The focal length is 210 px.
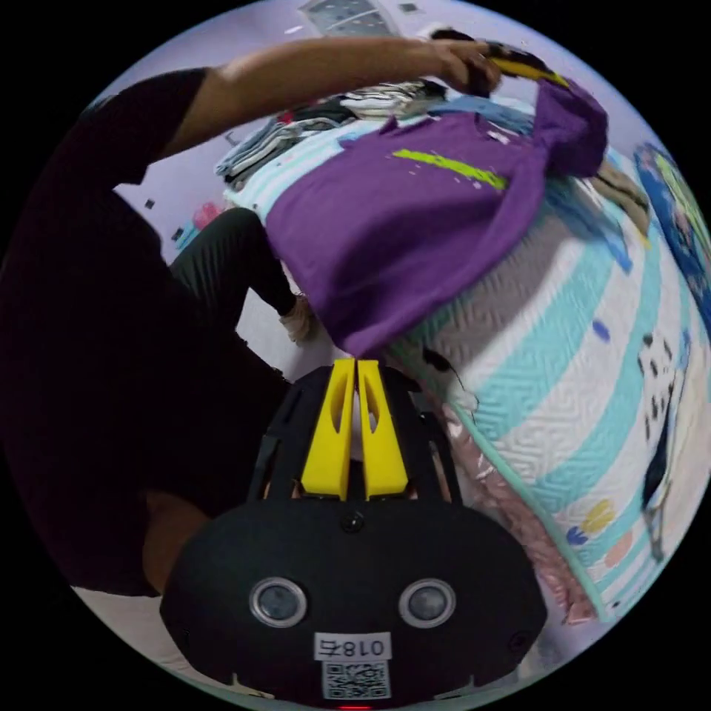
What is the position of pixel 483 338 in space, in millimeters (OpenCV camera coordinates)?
(103, -21, 152)

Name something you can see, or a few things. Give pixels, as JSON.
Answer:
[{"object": "bed cover", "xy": [592, 385]}]

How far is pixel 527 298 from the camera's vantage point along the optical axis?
138 millimetres

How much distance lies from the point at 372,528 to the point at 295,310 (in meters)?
0.89

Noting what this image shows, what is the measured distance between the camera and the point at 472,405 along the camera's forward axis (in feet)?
0.49

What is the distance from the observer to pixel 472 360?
154 mm

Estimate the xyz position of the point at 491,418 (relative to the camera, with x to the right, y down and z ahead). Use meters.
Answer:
(0.105, 0.043, 0.142)

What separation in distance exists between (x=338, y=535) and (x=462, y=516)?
34mm

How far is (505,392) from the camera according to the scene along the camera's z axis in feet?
0.45

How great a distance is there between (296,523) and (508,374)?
16.6cm

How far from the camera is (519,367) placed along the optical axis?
133 mm

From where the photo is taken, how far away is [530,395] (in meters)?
0.13

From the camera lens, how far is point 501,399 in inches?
5.45

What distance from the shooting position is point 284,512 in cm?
4.6
